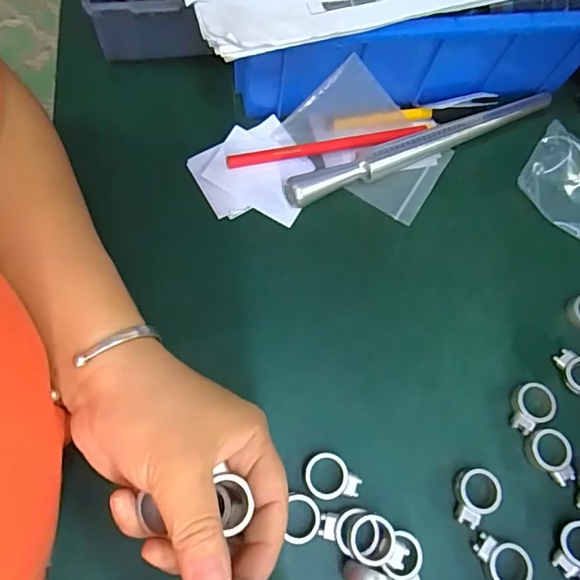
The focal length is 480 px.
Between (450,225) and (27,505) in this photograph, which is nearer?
(27,505)

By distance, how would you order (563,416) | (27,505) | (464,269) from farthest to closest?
1. (464,269)
2. (563,416)
3. (27,505)

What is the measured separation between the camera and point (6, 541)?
189mm

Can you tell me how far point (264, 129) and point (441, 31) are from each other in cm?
13.6

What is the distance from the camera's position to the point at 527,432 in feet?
1.008

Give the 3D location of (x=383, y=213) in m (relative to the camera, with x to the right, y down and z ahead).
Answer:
(0.069, -0.057, 0.356)

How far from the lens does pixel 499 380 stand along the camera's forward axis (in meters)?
0.325

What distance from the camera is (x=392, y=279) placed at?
34.1 centimetres

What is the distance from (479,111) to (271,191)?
7.00 inches

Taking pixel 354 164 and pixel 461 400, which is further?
pixel 354 164

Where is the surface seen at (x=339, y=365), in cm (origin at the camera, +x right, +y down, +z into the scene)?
(3.3, 5.0, 31.6)

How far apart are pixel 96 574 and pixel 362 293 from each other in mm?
232

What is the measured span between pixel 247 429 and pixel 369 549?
115 mm

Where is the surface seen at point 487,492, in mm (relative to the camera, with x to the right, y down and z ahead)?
(119, 122, 289)

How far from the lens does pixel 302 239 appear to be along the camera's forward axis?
0.344 m

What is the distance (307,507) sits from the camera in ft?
0.911

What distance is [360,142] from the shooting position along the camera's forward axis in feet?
1.199

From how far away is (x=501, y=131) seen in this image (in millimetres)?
390

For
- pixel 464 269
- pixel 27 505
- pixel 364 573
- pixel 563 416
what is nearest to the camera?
pixel 27 505

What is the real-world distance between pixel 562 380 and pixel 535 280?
0.242ft

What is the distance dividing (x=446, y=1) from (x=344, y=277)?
0.186 metres

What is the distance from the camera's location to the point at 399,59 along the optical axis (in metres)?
0.335

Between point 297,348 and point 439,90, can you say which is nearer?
point 297,348
